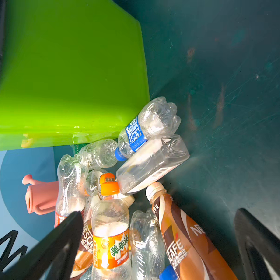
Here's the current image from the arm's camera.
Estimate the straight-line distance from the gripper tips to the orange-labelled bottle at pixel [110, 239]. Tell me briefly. My estimate: 192 millimeters.
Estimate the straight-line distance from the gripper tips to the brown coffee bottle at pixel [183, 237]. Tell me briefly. My estimate: 131 millimeters.
